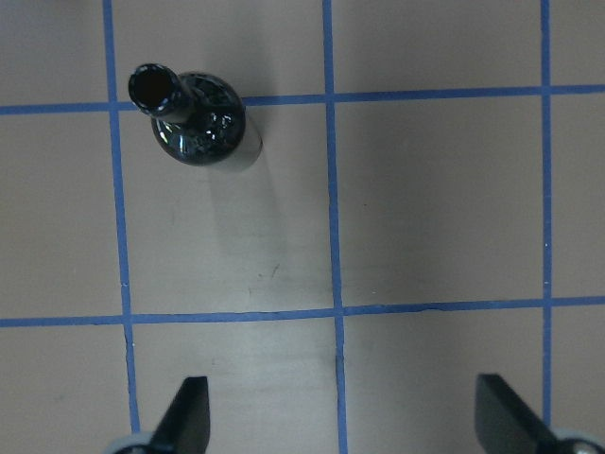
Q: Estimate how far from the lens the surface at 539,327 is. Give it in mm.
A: Approximately 506 millimetres.
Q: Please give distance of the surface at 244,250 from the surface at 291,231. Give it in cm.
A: Approximately 6 centimetres.
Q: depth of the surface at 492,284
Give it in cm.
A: Approximately 50 centimetres.
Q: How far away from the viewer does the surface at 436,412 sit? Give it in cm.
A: Approximately 51 centimetres.
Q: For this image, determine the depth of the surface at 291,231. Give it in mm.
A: Approximately 495 millimetres.
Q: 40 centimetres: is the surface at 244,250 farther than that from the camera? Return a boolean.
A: True
